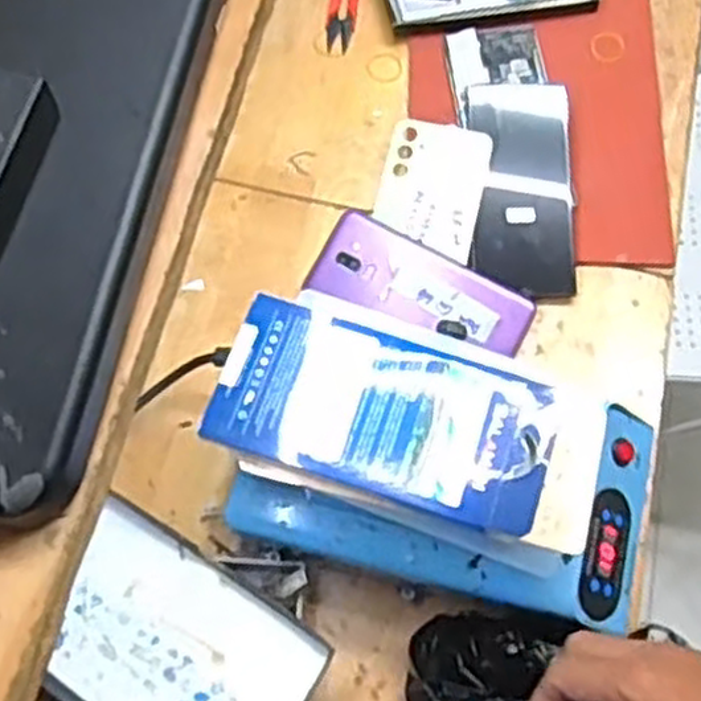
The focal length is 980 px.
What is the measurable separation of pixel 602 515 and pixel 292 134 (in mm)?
363

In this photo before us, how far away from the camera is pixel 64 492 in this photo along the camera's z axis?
0.874 ft

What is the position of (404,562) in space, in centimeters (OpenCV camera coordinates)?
(3.2, 12.0, 57.7)

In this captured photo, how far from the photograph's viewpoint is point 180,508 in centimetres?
67.3

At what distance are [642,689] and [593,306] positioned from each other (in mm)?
297

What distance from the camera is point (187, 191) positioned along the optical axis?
11.89 inches

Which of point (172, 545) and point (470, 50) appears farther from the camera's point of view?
point (470, 50)

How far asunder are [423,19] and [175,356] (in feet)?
1.071

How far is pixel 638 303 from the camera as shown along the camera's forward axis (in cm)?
69.9

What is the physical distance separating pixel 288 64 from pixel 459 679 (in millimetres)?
465

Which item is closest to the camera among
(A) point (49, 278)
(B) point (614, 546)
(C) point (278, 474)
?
(A) point (49, 278)

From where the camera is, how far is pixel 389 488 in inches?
20.45

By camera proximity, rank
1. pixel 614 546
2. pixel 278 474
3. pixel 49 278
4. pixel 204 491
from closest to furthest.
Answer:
pixel 49 278
pixel 278 474
pixel 614 546
pixel 204 491

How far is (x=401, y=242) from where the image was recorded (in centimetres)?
70.3

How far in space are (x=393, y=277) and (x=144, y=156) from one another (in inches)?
16.54

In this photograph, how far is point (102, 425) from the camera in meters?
0.279

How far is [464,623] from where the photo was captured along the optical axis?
0.638m

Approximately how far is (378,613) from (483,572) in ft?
0.336

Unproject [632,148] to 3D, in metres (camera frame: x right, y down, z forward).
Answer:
(0.217, -0.154, 0.726)

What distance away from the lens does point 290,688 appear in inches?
22.76

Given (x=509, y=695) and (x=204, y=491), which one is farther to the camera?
(x=204, y=491)

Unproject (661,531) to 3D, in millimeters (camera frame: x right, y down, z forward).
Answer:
(428, 246, 1349)
